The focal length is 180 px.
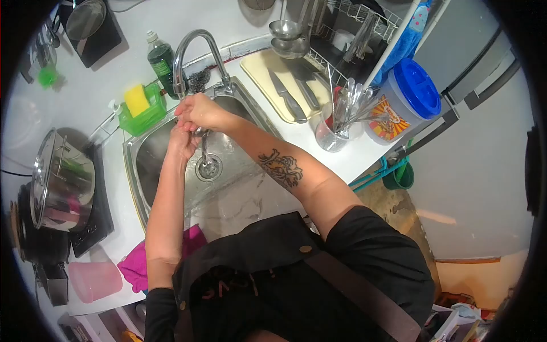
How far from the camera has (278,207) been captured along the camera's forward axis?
412 millimetres

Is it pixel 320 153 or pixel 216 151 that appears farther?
pixel 216 151

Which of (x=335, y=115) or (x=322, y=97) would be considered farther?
(x=322, y=97)

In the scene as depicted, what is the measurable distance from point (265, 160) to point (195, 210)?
238 millimetres

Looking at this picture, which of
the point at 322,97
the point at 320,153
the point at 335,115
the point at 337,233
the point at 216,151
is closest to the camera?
the point at 337,233

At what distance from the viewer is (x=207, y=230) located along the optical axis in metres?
0.391

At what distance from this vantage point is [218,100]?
0.499 meters

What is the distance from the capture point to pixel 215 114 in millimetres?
282

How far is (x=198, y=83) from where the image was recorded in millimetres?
479

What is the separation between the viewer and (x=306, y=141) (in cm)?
46.3

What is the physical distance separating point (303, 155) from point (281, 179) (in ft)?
0.178

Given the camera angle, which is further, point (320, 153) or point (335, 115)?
point (320, 153)

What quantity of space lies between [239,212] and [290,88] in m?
0.396

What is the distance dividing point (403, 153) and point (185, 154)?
86.5 centimetres

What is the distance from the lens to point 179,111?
0.311 metres

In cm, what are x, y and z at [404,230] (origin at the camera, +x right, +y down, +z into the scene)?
(122.8, 53.9, 121.3)

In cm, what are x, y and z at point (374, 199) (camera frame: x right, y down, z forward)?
(92.3, 24.5, 136.9)

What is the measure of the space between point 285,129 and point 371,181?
51.0cm

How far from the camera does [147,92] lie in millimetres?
449

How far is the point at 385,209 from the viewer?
132.7cm

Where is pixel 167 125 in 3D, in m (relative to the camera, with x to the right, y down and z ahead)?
(-0.355, -0.157, 0.512)

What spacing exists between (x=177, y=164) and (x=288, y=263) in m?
0.274

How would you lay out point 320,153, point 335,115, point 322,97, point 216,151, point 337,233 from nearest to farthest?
point 337,233 < point 335,115 < point 320,153 < point 322,97 < point 216,151
